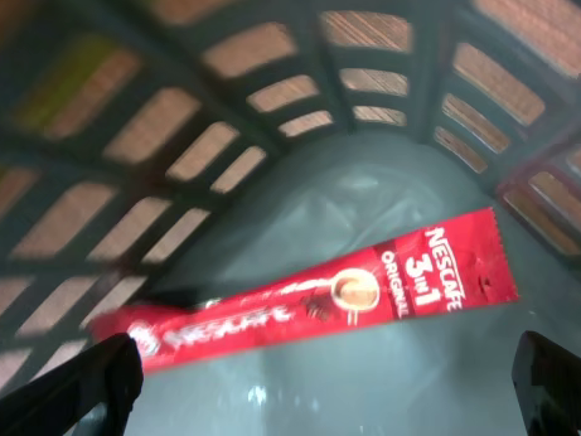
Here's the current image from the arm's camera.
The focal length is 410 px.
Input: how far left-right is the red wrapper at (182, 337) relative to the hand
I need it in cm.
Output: Left: 5.4 cm.
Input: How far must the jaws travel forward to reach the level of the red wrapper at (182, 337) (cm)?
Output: 4.7 cm.
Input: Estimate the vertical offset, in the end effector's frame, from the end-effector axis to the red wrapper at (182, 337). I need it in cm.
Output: Down: 3.9 cm.
